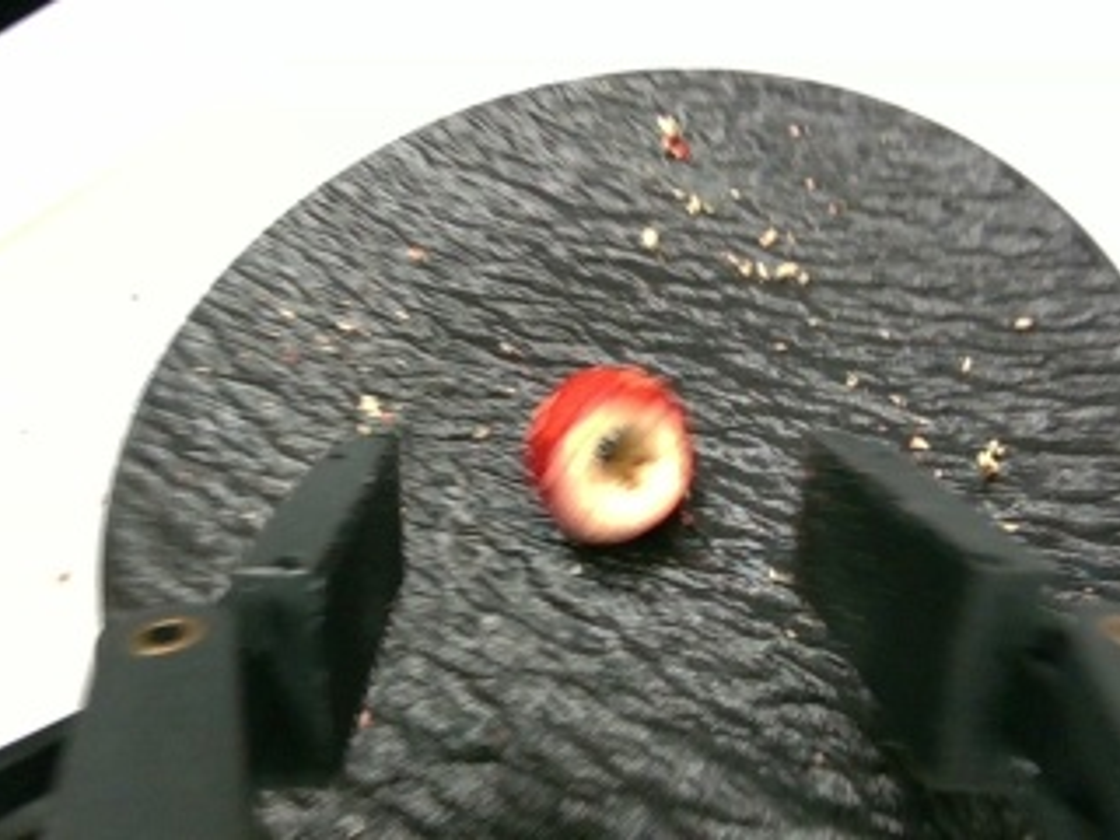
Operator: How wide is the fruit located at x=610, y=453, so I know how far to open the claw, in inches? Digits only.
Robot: 1.2
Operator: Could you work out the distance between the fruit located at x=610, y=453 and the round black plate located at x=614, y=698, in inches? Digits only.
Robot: 1.7
